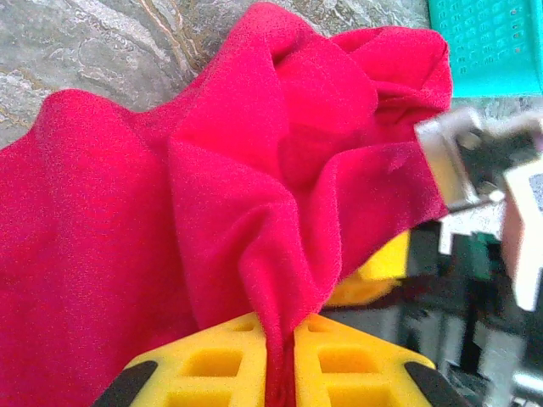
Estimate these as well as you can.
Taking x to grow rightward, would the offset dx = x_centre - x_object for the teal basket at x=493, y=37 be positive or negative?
negative
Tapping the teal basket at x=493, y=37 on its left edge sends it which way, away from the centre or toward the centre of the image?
away from the centre
